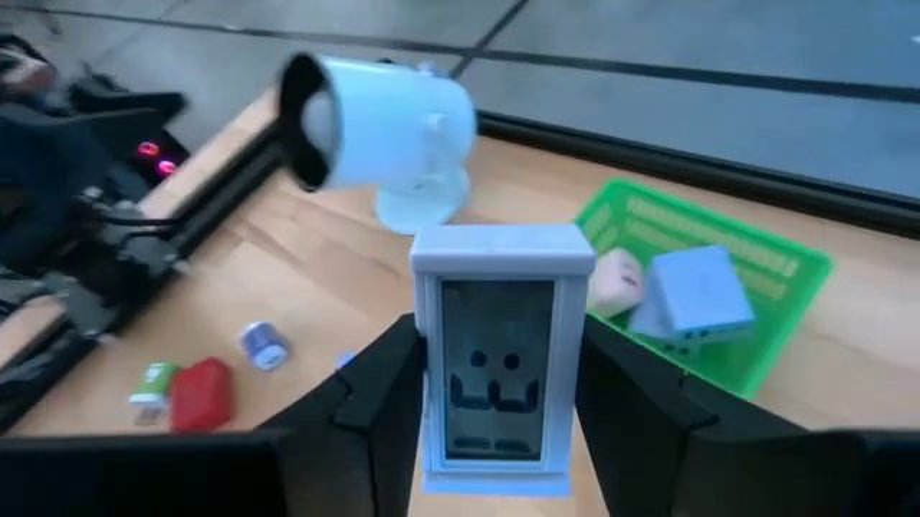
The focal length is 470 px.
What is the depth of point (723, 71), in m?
1.64
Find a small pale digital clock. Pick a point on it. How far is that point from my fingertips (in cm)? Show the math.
Where the fingertips would meet: pixel (503, 336), depth ≈ 10.9 cm
Small pale digital clock: pixel (503, 273), depth ≈ 8.8 cm
Forward = object depth - fingertip depth = 8.8 - 10.9 = -2.1 cm
Right of the fingertips ≈ -0.2 cm
Down from the fingertips ≈ -1.5 cm
Straight-line distance = √(forward² + right² + down²) = √((-2.1)² + (-0.2)² + (-1.5)²) = 2.6 cm
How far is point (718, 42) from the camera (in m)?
1.74
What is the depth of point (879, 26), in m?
1.54
